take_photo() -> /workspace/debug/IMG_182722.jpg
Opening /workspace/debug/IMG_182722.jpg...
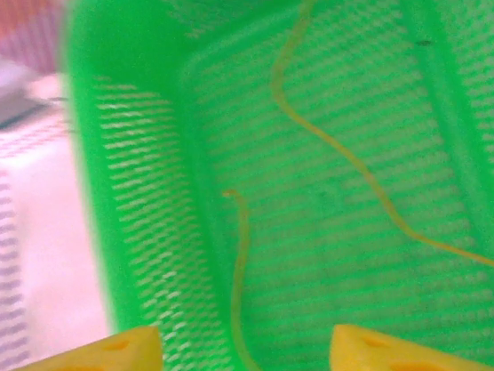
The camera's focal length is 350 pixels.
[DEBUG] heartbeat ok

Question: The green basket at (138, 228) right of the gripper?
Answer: no

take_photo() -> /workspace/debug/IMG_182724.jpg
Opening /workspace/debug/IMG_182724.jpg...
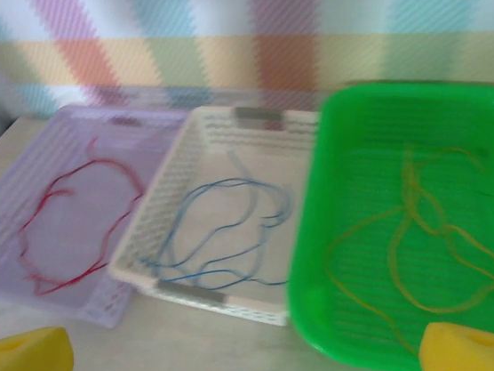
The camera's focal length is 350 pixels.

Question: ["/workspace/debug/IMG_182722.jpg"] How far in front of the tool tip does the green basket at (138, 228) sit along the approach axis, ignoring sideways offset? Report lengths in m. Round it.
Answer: 0.14 m

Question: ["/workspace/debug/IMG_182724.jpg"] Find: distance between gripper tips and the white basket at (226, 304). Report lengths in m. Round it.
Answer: 0.26 m

